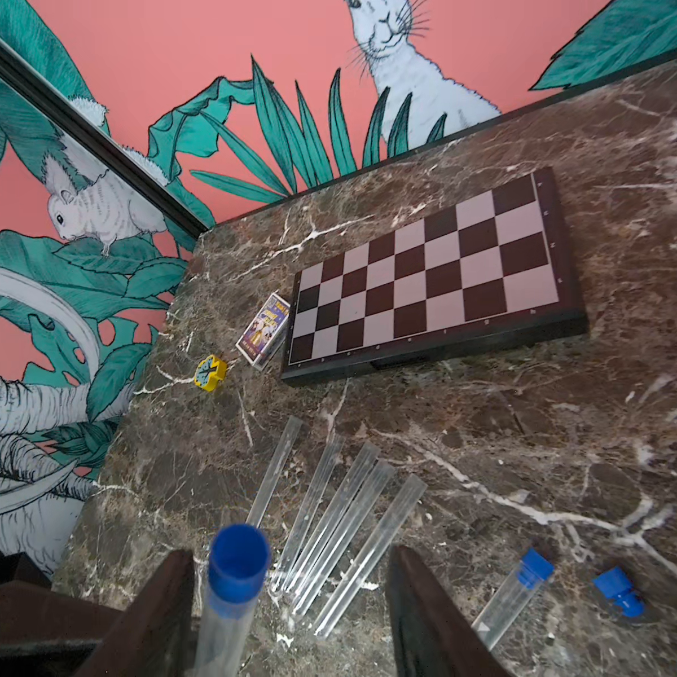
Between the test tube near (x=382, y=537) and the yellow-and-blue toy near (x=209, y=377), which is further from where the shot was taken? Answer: yellow-and-blue toy
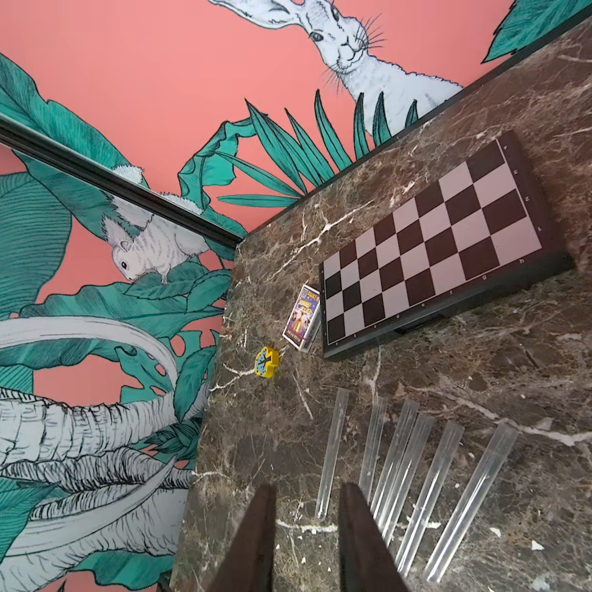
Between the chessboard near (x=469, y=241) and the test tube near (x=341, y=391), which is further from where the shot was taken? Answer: test tube
